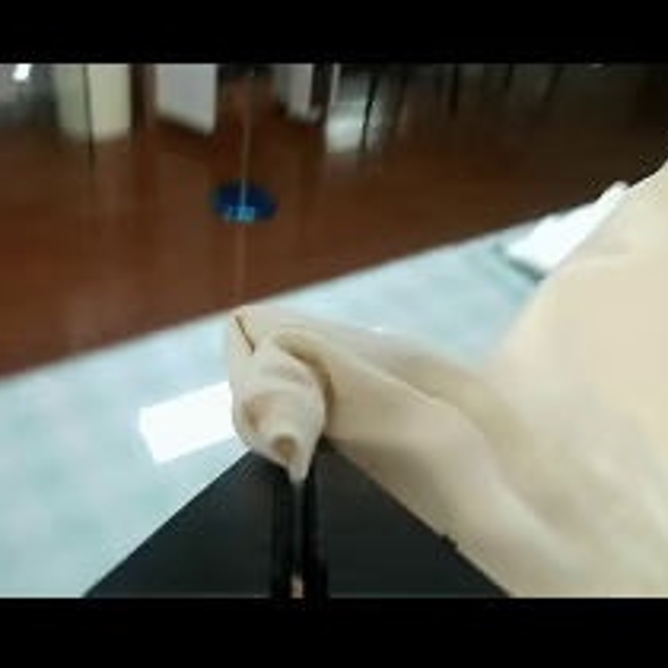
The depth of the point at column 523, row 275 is 117.7 cm.
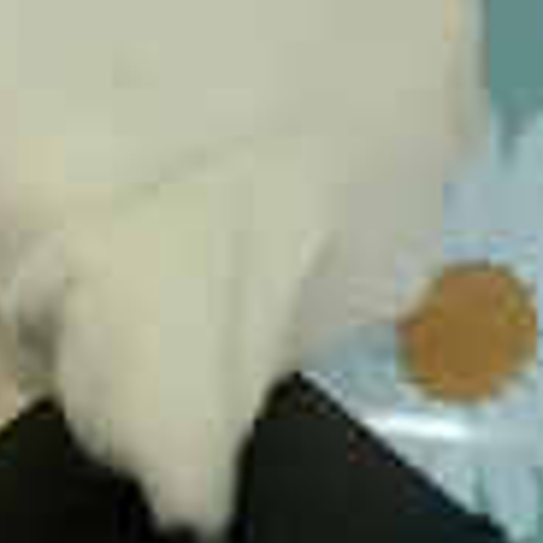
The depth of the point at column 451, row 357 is 36.7 cm.
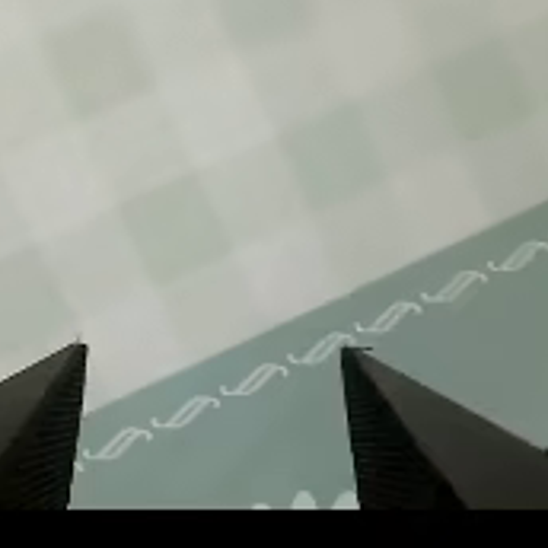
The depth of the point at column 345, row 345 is 35.3 cm.
